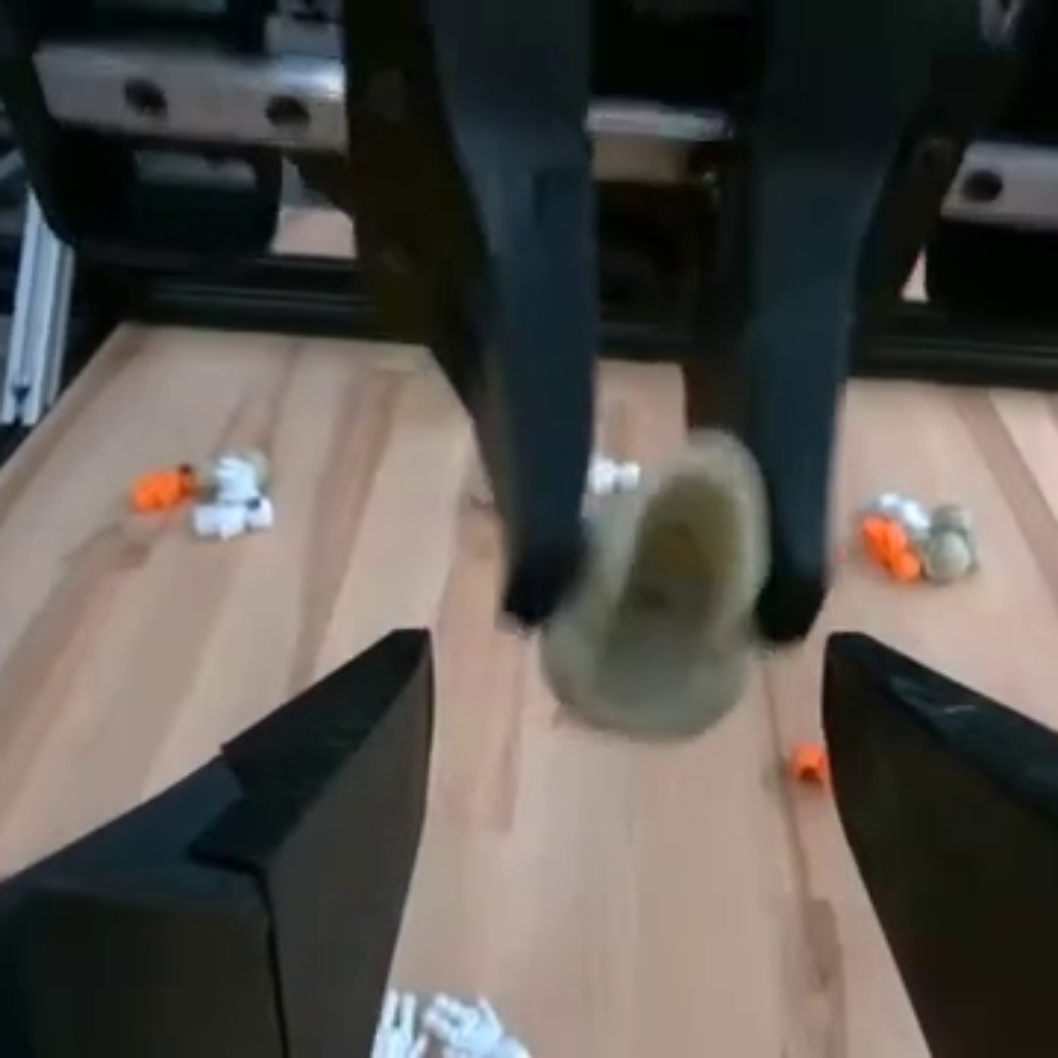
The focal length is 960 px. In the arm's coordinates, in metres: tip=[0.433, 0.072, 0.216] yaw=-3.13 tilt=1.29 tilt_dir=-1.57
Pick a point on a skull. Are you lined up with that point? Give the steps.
Skull: pixel (659, 612)
Spot straight below the gripper: (647, 684)
Error right in the image ≈ -0.002 m
Error up in the image ≈ -0.013 m (measured parallel to the ground, though from here the point appears above the landing spot)
Image right, in the arm's axes = (cos(yaw), sin(yaw)) = (cos(-3.13), sin(-3.13)) = (-1.000, -0.012)
Image up, in the arm's axes = (-sin(yaw), cos(yaw)) = (0.012, -1.000)
Move = error right * image right + error up * image up = -0.002 * (-1.000, -0.012) + (-0.013) * (0.012, -1.000) = (0.002, 0.013) m
Goal = tip + move = (0.433, 0.072) + (0.002, 0.013) = (0.435, 0.085) m
Length of the move = sqrt(0.002^2 + 0.013^2) = 0.013 m
Lined up (within 0.02 m)? 0.013 < 0.02, so yes
